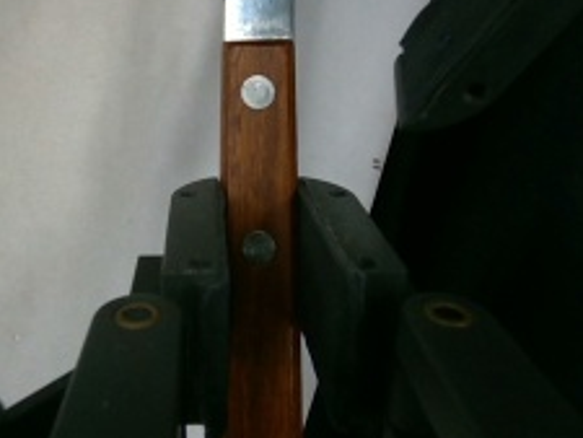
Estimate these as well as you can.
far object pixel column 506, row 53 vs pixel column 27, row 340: pixel column 27, row 340
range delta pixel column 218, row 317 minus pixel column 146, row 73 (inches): -2.8
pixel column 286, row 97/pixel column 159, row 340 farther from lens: pixel column 286, row 97
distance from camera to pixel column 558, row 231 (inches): 7.6
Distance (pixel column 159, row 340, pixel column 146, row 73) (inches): 3.9
